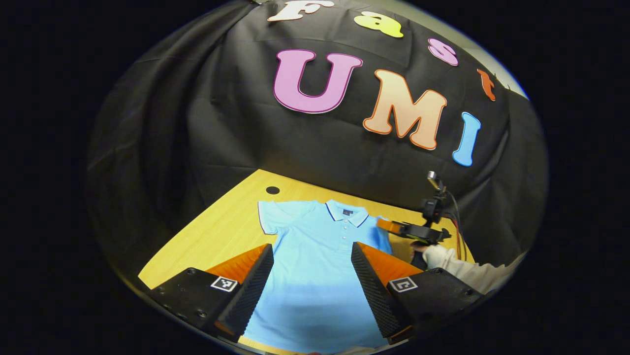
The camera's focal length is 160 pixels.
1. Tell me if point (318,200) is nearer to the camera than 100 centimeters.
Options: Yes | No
Yes
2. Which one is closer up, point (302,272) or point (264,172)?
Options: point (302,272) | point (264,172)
point (302,272)
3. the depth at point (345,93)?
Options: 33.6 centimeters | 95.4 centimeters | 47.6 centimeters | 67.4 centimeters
47.6 centimeters
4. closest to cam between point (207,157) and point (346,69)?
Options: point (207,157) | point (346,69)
point (346,69)
